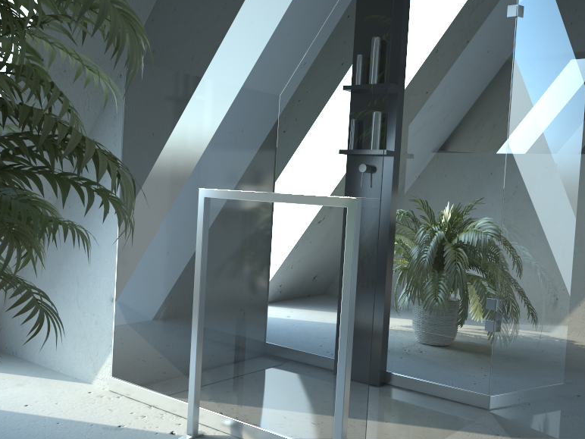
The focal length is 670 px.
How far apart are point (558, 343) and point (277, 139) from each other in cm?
109

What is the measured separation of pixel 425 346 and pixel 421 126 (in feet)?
3.22

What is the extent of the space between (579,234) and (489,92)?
1.04 m

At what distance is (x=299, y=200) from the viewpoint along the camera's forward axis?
202cm

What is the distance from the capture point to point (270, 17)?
2258 millimetres

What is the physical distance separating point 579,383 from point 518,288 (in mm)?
650

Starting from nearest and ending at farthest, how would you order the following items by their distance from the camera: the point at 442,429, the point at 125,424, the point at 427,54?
the point at 125,424, the point at 442,429, the point at 427,54

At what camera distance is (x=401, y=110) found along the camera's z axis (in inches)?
121

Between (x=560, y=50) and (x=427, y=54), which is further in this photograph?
(x=427, y=54)

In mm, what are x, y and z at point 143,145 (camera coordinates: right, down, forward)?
(-590, -294, 2651)

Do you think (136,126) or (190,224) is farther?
(136,126)

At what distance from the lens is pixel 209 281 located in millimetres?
2432

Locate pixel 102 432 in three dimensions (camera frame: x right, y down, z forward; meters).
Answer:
(-0.66, 0.74, 2.31)

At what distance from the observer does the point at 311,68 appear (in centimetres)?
216

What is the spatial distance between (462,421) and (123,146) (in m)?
1.75

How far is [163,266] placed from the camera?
2.58 meters

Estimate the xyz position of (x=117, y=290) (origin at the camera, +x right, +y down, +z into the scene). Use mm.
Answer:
(-718, 293, 2748)

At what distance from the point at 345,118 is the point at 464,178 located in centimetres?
101

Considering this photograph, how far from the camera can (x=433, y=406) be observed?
2.85 meters

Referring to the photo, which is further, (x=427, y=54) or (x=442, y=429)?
(x=427, y=54)

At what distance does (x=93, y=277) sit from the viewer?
2.85 metres

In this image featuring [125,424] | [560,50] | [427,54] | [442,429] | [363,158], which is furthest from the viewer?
[427,54]

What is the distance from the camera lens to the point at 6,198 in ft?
4.09
